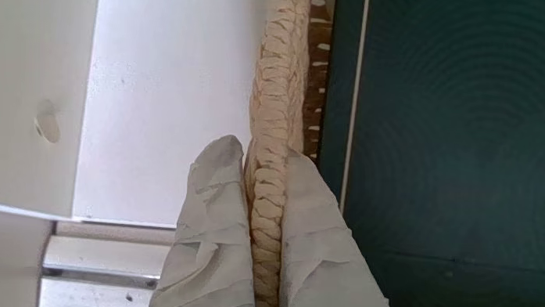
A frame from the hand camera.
Please verify whether the lens is less than 20 centimeters from the spot at (538, 87). Write 1 for yes and 0 for no.

0

Checking: how far is the spot at (167, 129) from my camera right now?

28.7 centimeters

Give me the depth of the spot at (224, 78).

29.2 centimeters

